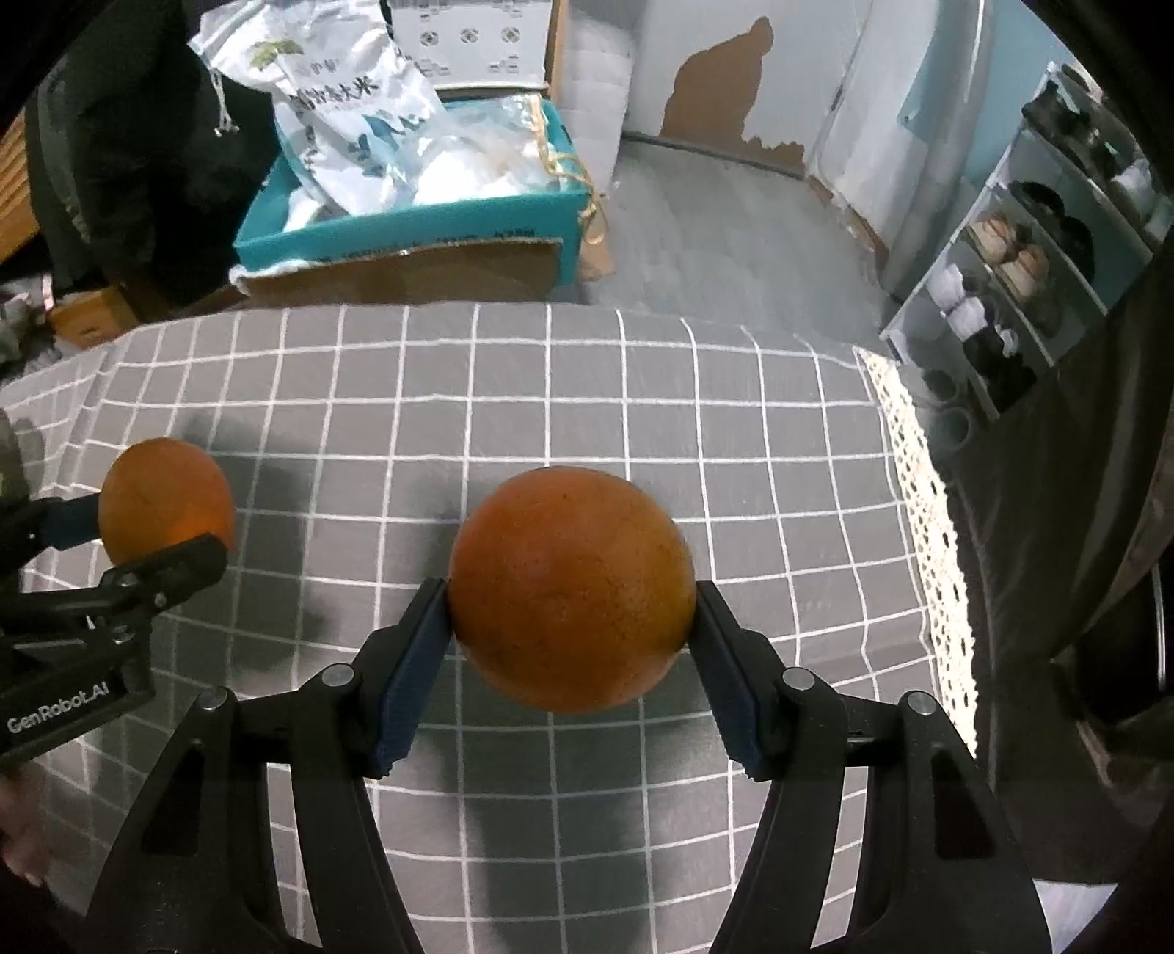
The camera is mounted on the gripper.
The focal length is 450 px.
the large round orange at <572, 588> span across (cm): 5.8
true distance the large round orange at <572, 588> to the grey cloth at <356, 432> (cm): 17.8
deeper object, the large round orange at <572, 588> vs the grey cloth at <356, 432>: grey cloth
